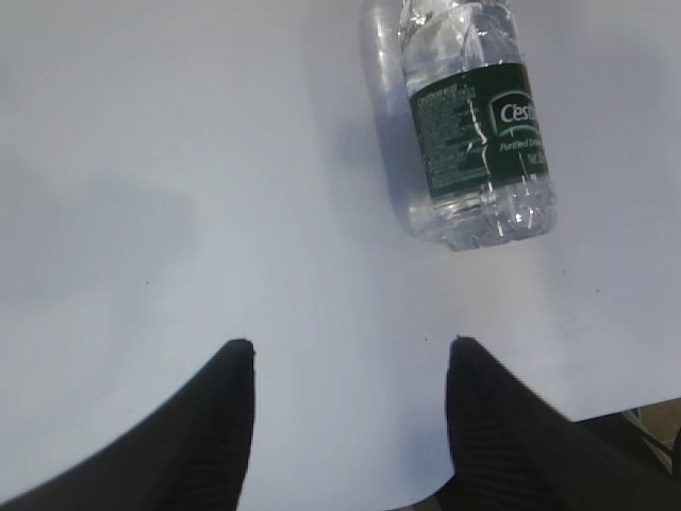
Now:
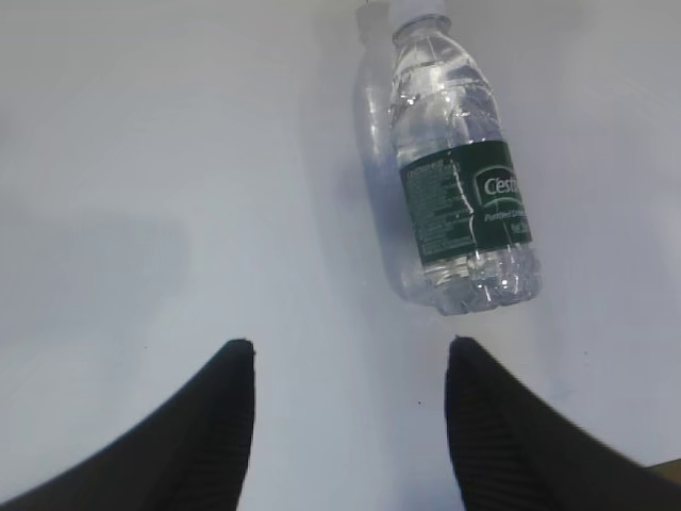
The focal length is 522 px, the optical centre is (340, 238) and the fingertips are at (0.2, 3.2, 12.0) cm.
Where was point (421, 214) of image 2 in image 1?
[432, 144]
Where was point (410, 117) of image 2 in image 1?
[421, 39]
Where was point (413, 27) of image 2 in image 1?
out of view
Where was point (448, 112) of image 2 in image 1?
[463, 33]
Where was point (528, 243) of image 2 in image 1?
[544, 174]
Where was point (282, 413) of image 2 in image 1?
[288, 351]
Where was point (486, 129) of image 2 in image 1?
[504, 51]
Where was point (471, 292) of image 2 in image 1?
[483, 226]
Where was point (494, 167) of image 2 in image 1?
[511, 92]
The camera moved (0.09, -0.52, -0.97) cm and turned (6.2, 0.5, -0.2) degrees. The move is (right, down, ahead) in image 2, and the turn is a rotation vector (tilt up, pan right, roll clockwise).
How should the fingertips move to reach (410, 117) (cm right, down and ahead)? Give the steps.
In image 1: (421, 39)
Lens distortion: small
Without the rotation = (421, 39) rotated by (-6.2, -0.5, 0.2) degrees = (414, 102)
Parallax in y = 102 - 117 = -15 px
Pixels from centre = 102 - 238 = -136 px
Depth = (focal length * move down - pixels from centre * move ahead) / parallax = (522 * (-0.52) - (-136) * (-0.97)) / (-15) = (-271.44 - 131.92) / (-15) = -403.36 / (-15) = 26.9 cm
Right of the camera = (x - centre x) * depth / focal length = (410 - 340) * 26.9 / 522 = 3.6 cm
Down from the camera = (y - centre y) * depth / focal length = (117 - 238) * 26.9 / 522 = -6.2 cm
Offset = (right, down, depth) - fingertips = (3.6, -6.2, 26.9) - (0.2, 3.2, 12.0) = (3.4, -9.4, 14.9) cm
If I closed now, would that point be between the fingertips? no
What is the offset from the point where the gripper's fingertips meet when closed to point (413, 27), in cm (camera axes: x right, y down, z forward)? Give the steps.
In image 1: out of view, so can't triangulate
Depth by eye: about 28.6 cm
Right of the camera = (x - centre x) * depth / focal length = (413 - 340) * 28.6 / 522 = 4.0 cm
Down from the camera = (y - centre y) * depth / focal length = (27 - 238) * 28.6 / 522 = -11.6 cm
Offset = (right, down, depth) - fingertips = (4.0, -11.6, 28.6) - (0.2, 3.2, 12.0) = (3.8, -14.8, 16.6) cm
If I closed now, would that point be between the fingertips? no
